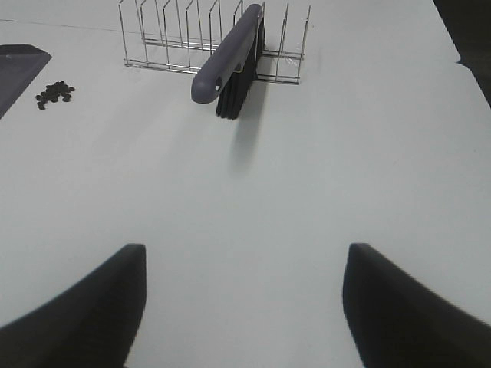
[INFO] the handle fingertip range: 15 in
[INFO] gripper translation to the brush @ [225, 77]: 1 in to the left, 1 in up, 13 in forward
